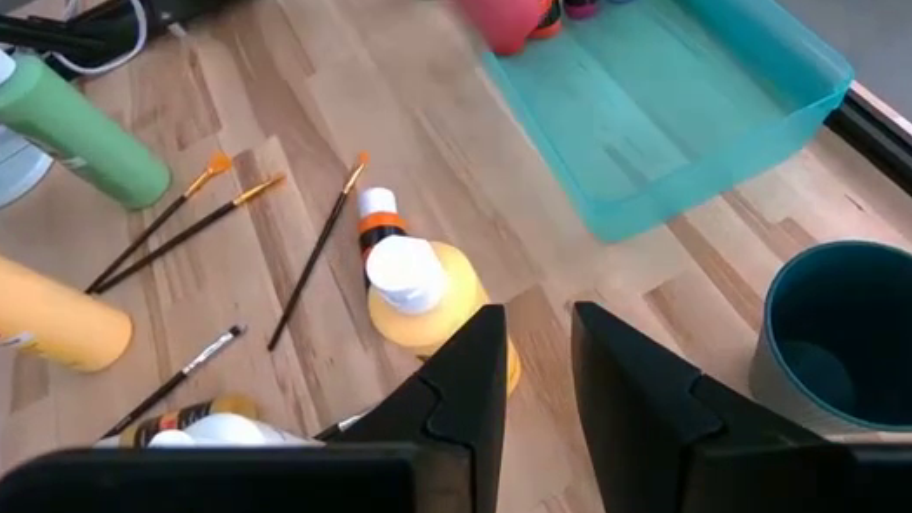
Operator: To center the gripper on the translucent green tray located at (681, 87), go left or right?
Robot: Right for the translucent green tray located at (681, 87).
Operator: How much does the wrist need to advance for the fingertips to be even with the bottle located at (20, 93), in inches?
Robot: 11in.
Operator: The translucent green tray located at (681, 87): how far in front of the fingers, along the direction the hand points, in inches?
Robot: Roughly 14in.
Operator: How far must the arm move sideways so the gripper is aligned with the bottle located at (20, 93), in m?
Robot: Estimate: 0.33m to the left.
